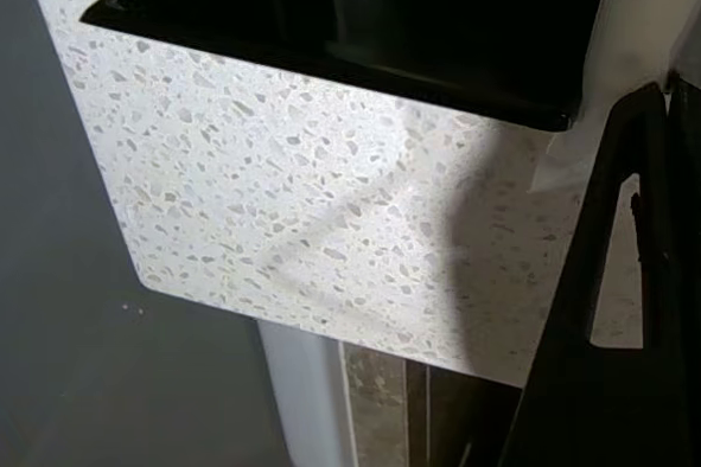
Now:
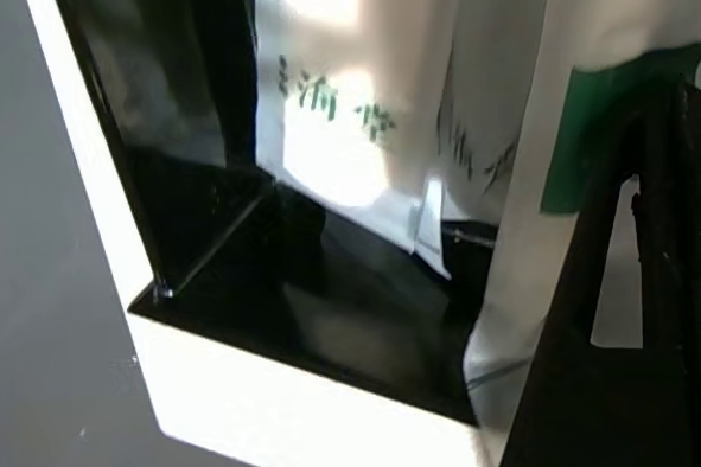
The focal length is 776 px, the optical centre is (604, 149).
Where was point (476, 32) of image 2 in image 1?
out of view
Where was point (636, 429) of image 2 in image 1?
on the gripper
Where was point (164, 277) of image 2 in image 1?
out of view
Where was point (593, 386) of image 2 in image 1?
on the gripper
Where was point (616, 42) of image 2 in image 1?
out of view
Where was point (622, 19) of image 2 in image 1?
out of view
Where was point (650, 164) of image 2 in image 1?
on the gripper
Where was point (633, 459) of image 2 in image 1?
on the gripper
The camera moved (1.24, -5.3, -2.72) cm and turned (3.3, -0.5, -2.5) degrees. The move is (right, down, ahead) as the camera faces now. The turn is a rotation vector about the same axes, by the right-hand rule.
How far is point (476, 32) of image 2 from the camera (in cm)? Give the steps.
Match in image 1: out of view, so can't triangulate
Estimated depth ~ 12.7 cm
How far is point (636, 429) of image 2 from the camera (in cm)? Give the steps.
Match in image 1: it moves with the camera, so can't triangulate
Estimated depth ~ 7.5 cm
